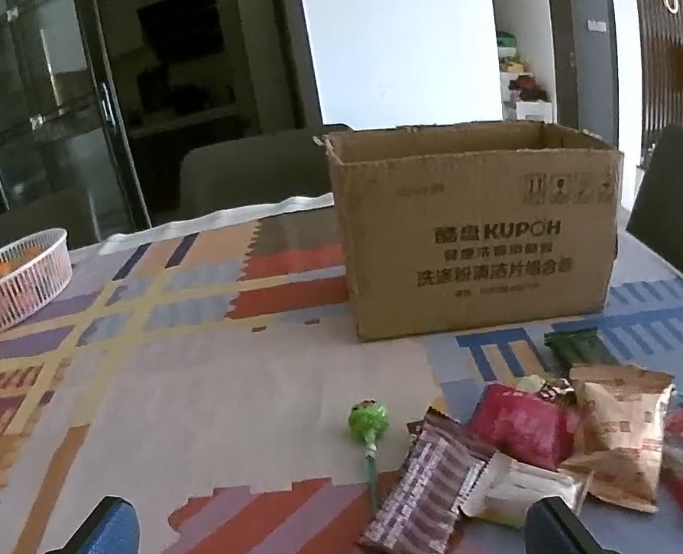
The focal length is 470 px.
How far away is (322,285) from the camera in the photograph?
492 millimetres

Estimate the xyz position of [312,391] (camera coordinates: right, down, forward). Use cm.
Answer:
(-2.2, 8.4, 33.6)

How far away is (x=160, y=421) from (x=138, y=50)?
3.695 metres

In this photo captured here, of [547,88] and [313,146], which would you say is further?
[547,88]

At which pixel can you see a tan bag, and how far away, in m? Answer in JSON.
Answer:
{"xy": [623, 439], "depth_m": 0.207}

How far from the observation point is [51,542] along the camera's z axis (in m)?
0.225

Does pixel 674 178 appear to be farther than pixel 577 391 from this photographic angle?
Yes

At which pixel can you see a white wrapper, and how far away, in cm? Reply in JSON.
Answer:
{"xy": [520, 489], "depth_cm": 20.4}

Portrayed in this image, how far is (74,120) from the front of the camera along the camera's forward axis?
1.538 meters

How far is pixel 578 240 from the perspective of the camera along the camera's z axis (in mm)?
344

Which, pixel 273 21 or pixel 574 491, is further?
pixel 273 21

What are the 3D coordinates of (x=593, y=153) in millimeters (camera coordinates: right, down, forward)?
(188, -101, 312)

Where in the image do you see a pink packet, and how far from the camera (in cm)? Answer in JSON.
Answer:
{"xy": [520, 424], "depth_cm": 24.1}

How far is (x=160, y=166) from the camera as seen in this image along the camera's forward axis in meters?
3.332

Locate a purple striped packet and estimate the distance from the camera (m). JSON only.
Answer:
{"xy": [425, 493], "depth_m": 0.216}

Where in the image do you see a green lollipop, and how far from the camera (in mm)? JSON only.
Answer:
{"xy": [367, 424], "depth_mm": 273}

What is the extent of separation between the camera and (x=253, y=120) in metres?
1.689

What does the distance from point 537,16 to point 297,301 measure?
379.9cm

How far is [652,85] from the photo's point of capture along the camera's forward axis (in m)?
2.018

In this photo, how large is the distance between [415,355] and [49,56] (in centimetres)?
183.9

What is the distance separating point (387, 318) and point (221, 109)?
3327 millimetres

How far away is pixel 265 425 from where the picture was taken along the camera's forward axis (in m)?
0.310
